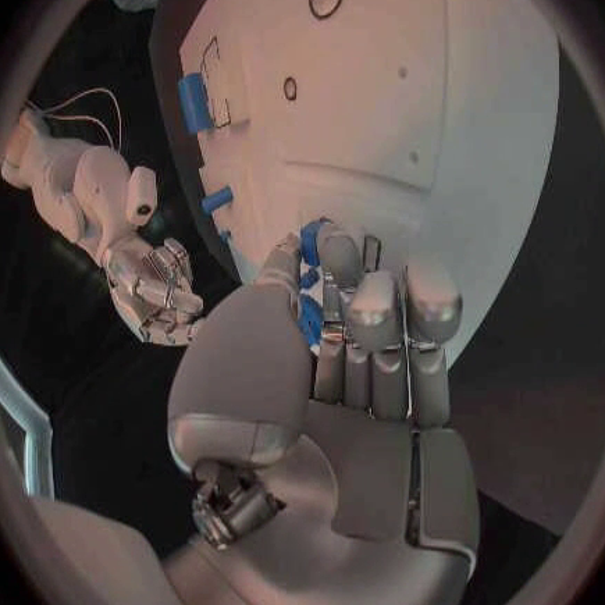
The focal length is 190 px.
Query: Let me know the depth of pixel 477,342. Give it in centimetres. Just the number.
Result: 9.0
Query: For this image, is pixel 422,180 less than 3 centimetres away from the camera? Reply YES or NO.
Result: NO
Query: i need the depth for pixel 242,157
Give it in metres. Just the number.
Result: 0.174
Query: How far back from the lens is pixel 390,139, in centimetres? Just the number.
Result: 7.1
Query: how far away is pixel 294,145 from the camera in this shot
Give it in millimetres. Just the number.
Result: 115
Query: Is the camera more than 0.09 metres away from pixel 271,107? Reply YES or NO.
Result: YES
